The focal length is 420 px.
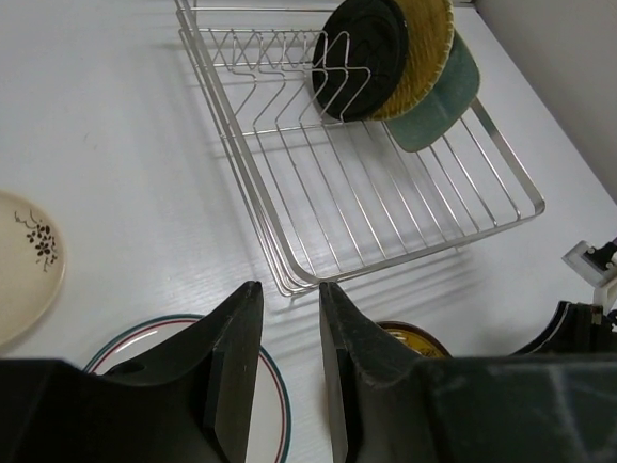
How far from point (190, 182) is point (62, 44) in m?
0.230

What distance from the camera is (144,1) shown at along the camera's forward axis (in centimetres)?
55.8

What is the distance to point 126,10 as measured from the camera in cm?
54.0

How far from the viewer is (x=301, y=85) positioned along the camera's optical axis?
1.889ft

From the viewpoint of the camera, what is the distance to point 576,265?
390 millimetres

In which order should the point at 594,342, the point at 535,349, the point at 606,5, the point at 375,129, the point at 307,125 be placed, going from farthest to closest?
the point at 606,5, the point at 375,129, the point at 307,125, the point at 535,349, the point at 594,342

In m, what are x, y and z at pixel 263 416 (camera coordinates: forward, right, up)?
(0.358, -0.040, -0.162)

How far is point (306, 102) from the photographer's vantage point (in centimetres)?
56.4

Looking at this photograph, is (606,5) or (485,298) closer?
(485,298)

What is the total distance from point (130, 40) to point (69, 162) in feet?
0.648

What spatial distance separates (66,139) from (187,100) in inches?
5.56

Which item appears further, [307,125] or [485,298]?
[307,125]

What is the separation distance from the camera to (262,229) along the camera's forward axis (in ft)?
1.349

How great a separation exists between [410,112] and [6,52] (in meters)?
0.457

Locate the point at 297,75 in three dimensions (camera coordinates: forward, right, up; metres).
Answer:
(0.584, -0.016, 0.216)

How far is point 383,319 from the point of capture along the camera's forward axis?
1.475ft

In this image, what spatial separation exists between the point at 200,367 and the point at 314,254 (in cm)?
38.5

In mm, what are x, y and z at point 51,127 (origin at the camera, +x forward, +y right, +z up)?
(428, -265, 107)

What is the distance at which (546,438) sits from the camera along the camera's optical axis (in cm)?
3.0

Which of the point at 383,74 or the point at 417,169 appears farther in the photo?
the point at 417,169

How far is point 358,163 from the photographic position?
0.542 meters

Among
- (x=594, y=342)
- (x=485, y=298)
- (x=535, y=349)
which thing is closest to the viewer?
(x=594, y=342)

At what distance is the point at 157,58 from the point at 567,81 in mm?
704
